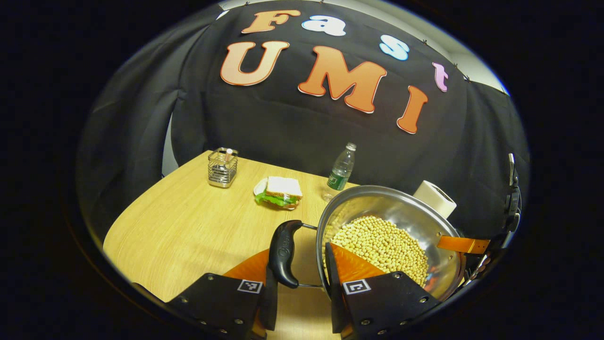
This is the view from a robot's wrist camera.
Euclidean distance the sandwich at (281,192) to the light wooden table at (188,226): 263 millimeters.
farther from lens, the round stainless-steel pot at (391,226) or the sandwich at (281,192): The sandwich.
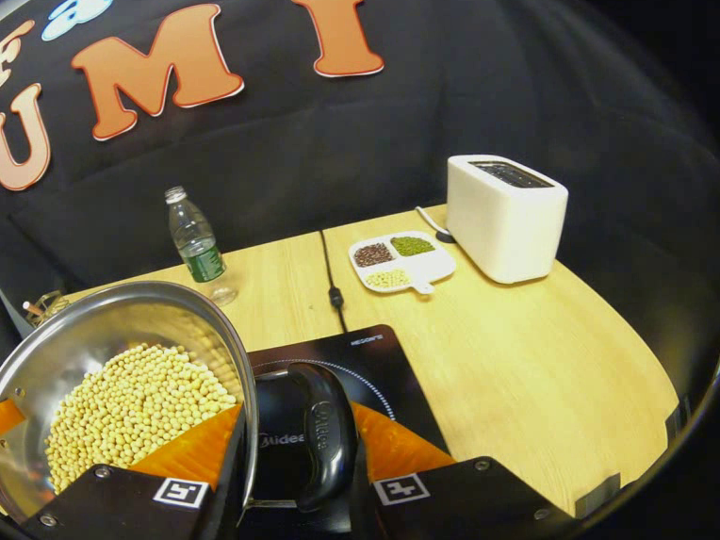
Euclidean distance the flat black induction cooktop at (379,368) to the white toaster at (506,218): 265 millimeters.
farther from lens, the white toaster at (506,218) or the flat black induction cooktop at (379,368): The white toaster.
